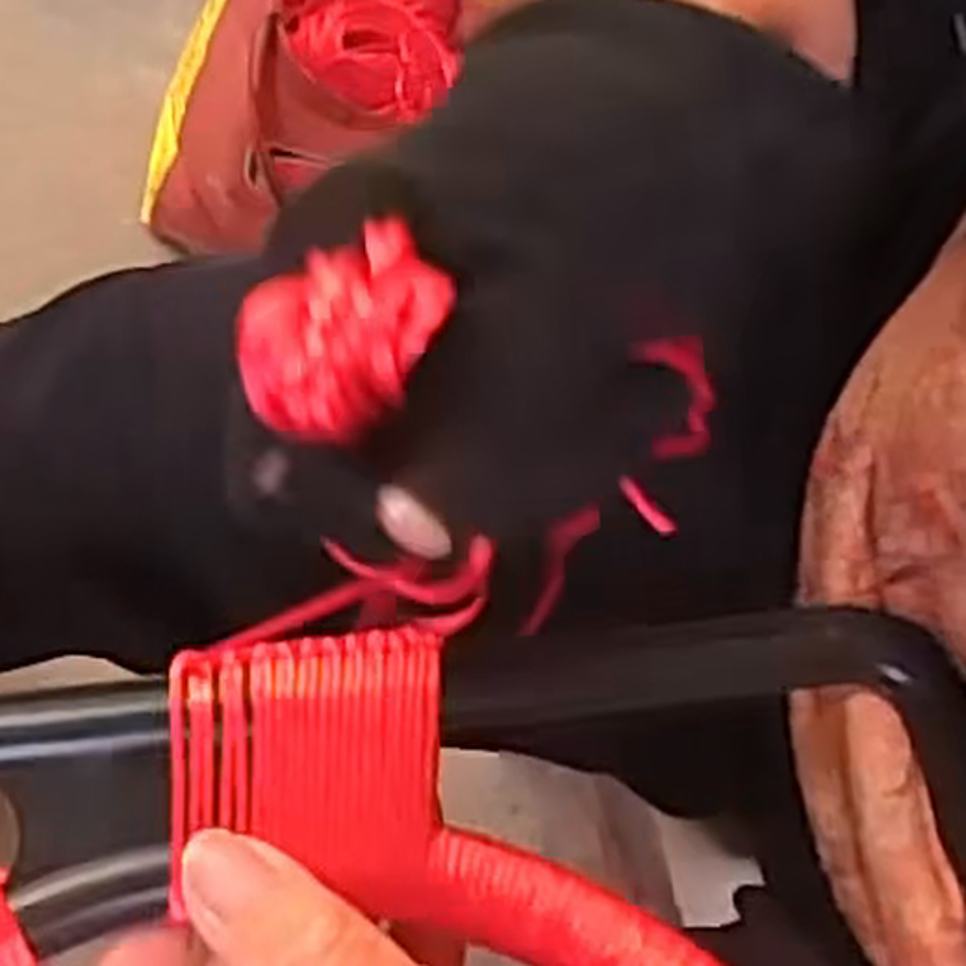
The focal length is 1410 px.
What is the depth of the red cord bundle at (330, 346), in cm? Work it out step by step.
Endpoints: (251, 414), (432, 262)
Actual size ≈ 3.4 cm
Size in the image = √((432 - 251)² + (414 - 262)²) = 236 px
Distance from the camera = focal length × actual size / size in the image = 1410 × 3.4 / 236 = 20.3 cm
